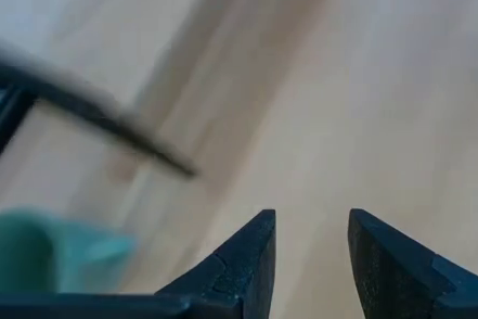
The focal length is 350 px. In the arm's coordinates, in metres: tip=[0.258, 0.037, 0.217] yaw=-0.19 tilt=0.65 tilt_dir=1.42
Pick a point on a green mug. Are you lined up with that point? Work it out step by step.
Green mug: pixel (3, 259)
Going straight down, the gripper lands at: (298, 254)
Error right in the picture ≈ -0.247 m
Error up in the picture ≈ -0.007 m
Picture right, in the arm's axes = (cos(yaw), sin(yaw)) = (cos(-0.19), sin(-0.19)) = (0.982, -0.189)
Picture up, in the arm's axes = (-sin(yaw), cos(yaw)) = (0.189, 0.982)
Move = error right × picture right + error up × picture up = -0.247 × (0.982, -0.189) + (-0.007) × (0.189, 0.982) = (-0.244, 0.040) m
Target = tip + move = (0.258, 0.037) + (-0.244, 0.040) = (0.014, 0.077) m
Distance to move = √((-0.244)² + 0.040²) = 0.247 m
Lined up (within 0.02 m)? 0.247 ≥ 0.02, so no
